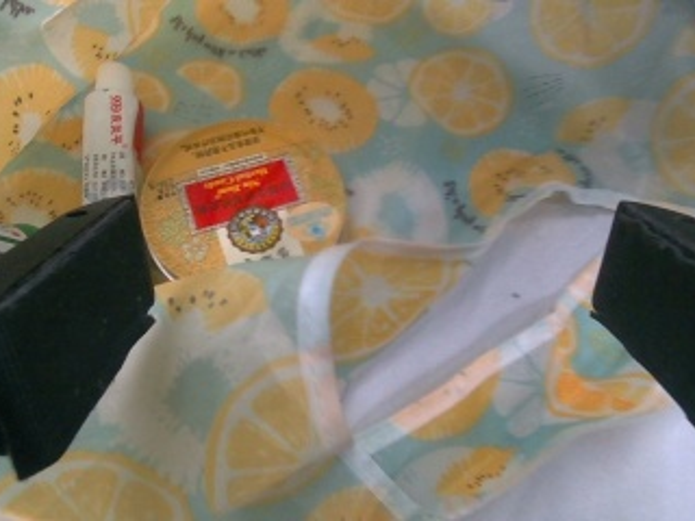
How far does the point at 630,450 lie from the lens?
16.5 cm

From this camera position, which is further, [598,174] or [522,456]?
[598,174]

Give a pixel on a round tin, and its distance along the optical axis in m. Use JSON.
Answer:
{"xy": [244, 205], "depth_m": 0.160}

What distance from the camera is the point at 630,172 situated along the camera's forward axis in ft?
0.675

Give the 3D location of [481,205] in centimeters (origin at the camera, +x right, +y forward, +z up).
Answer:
(5.5, 19.6, 2.3)

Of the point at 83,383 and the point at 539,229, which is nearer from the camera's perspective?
the point at 83,383

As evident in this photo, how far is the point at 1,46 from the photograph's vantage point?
20.1 centimetres

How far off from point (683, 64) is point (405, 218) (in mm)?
130

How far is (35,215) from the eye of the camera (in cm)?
17.3

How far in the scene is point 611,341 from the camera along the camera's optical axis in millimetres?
181

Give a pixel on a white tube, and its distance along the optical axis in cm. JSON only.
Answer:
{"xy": [111, 131], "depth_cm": 17.0}

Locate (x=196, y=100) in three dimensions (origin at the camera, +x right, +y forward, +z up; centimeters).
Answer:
(-6.6, 20.4, 6.9)

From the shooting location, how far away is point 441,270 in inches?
7.07

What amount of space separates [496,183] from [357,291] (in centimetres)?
8.4

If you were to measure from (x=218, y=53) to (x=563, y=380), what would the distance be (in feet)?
0.661

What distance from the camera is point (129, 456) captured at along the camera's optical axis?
0.128 meters

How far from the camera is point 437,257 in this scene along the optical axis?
0.182 meters

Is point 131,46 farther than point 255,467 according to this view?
Yes

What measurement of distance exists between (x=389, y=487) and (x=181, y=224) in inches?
4.22
